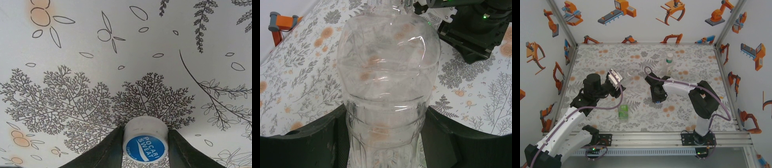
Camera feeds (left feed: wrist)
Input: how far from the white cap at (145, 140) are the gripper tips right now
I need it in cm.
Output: 1.4
